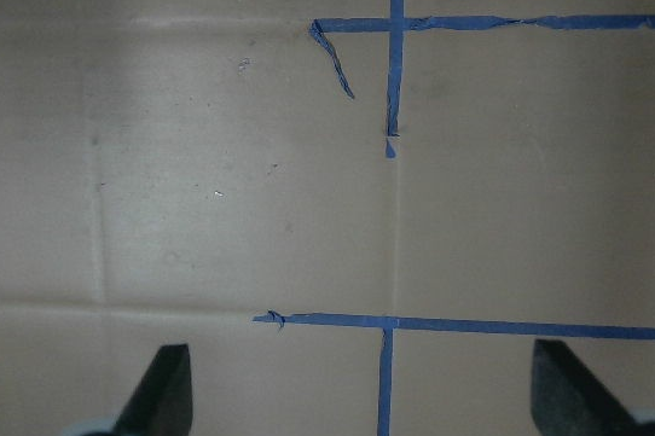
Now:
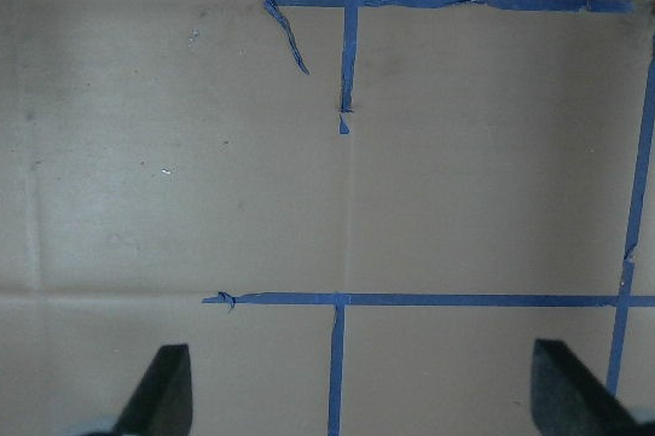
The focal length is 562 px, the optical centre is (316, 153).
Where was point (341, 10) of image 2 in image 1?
[386, 34]
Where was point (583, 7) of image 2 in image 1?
[642, 24]
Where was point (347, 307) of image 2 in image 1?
[395, 331]
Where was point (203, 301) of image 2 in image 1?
[254, 319]
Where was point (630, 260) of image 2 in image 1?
out of view
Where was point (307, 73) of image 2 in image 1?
[353, 97]
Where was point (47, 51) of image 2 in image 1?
[110, 80]
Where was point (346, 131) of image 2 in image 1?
[392, 154]
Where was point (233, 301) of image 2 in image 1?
[283, 320]
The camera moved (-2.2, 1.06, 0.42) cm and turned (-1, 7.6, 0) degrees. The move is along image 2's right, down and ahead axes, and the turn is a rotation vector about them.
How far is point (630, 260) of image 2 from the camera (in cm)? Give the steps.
Match in image 1: out of view, so can't triangulate
Estimated depth: about 46.8 cm
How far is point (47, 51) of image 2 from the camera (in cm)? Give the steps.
Match in image 1: (110, 80)
Lens distortion: small
Without the rotation = (110, 80) rotated by (1, -7.6, 0) degrees = (20, 65)
Parallax in x = 20 - 47 = -27 px
Pixels from centre = 20 - 316 = -296 px
Depth = (focal length * move right - pixels from centre * move ahead) / parallax = (562 * (-2.2) - (-296) * 0.42) / (-27) = (-1236.4 - (-124.32)) / (-27) = -1112.08 / (-27) = 41.2 cm
